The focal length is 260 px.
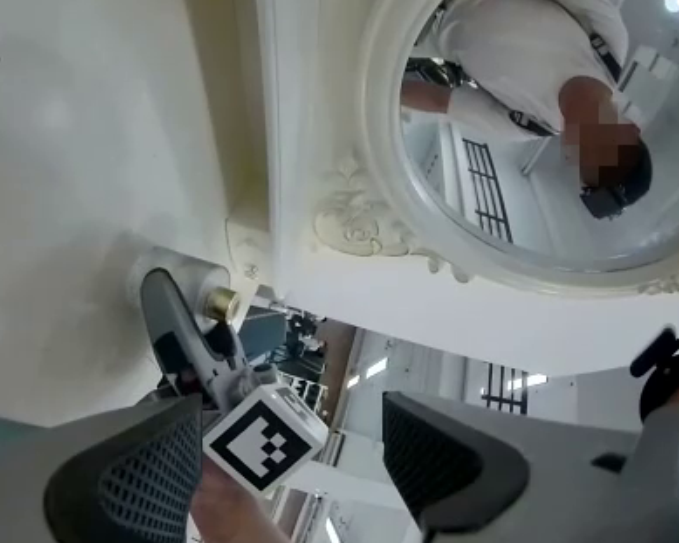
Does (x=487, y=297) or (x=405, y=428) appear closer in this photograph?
(x=405, y=428)

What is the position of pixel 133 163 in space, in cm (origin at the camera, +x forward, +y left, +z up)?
(16.0, 15.9, 8.7)

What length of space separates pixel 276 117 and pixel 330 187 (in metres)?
0.19

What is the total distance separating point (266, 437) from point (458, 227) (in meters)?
0.39

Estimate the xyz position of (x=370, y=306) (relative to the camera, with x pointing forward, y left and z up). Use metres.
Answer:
(0.768, -0.092, -0.101)

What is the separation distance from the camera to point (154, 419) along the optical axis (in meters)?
0.06

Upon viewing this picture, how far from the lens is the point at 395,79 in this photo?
0.781 ft

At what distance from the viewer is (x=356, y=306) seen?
31.60 inches

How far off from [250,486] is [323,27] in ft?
1.36

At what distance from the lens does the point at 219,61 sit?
0.686 feet

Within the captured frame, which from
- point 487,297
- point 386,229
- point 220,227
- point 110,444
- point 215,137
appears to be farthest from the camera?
point 487,297

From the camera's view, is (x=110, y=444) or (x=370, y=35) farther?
(x=370, y=35)

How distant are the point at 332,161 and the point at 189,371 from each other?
0.31 metres

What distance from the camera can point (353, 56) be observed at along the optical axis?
228mm

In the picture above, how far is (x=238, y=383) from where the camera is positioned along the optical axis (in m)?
0.20

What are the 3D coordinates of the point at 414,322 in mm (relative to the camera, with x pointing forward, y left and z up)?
(784, -225, -150)

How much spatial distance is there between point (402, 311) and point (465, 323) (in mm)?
172

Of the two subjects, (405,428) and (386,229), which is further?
(386,229)

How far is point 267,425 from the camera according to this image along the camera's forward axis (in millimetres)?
164

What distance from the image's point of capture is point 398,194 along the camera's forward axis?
0.36 meters

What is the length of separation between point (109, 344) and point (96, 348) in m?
0.01

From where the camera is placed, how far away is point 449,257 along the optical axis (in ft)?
1.46

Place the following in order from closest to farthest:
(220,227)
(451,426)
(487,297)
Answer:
(451,426) → (220,227) → (487,297)
